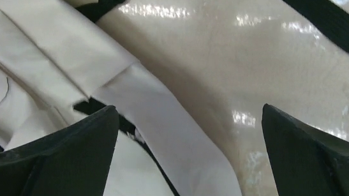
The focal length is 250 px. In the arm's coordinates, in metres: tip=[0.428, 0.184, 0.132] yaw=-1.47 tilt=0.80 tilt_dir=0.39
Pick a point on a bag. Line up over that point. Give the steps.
Bag: pixel (161, 134)
Going straight down, the gripper lands at: (222, 85)
Error right in the image: about -0.031 m
Error up in the image: about -0.027 m
Image right, in the arm's axes = (cos(yaw), sin(yaw)) = (cos(-1.47), sin(-1.47)) = (0.101, -0.995)
Image up, in the arm's axes = (-sin(yaw), cos(yaw)) = (0.995, 0.101)
Move = error right * image right + error up * image up = -0.031 * (0.101, -0.995) + (-0.027) * (0.995, 0.101) = (-0.030, 0.028) m
Goal = tip + move = (0.428, 0.184) + (-0.030, 0.028) = (0.398, 0.212) m
Length of the move = sqrt((-0.030)^2 + 0.028^2) = 0.041 m
Lined up already (within 0.02 m)? 0.041 >= 0.02, so no
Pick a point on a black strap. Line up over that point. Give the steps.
Black strap: pixel (289, 0)
Going straight down, the gripper lands at: (222, 85)
Error right in the image: about 0.060 m
Error up in the image: about 0.081 m
Image right, in the arm's axes = (cos(yaw), sin(yaw)) = (cos(-1.47), sin(-1.47)) = (0.101, -0.995)
Image up, in the arm's axes = (-sin(yaw), cos(yaw)) = (0.995, 0.101)
Move = error right * image right + error up * image up = 0.060 * (0.101, -0.995) + 0.081 * (0.995, 0.101) = (0.087, -0.052) m
Goal = tip + move = (0.428, 0.184) + (0.087, -0.052) = (0.515, 0.132) m
Length of the move = sqrt(0.087^2 + (-0.052)^2) = 0.101 m
Lined up already (within 0.02 m)? 0.101 >= 0.02, so no
